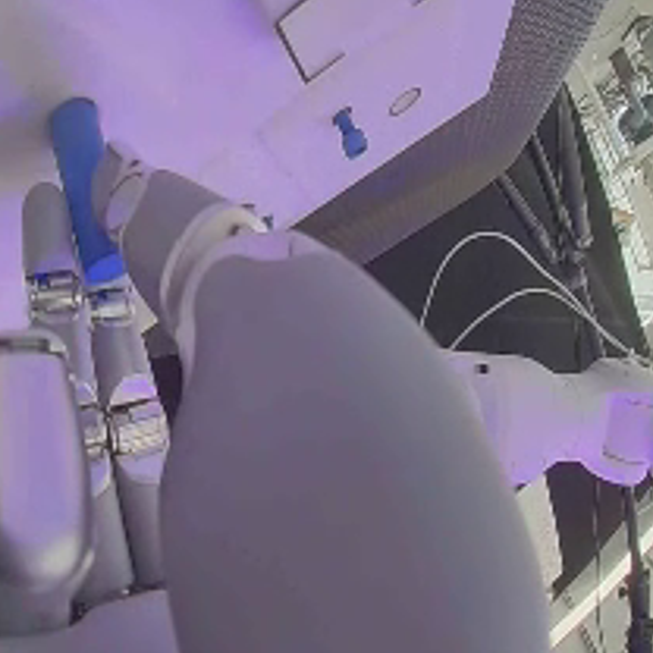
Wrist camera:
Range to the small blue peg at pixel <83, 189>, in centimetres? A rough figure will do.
11 cm.
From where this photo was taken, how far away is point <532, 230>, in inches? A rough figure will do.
30 in.
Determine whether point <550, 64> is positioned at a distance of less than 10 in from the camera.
No.
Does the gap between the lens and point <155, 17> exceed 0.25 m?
No.
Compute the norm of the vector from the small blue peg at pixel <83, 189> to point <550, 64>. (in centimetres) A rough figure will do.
41 cm.
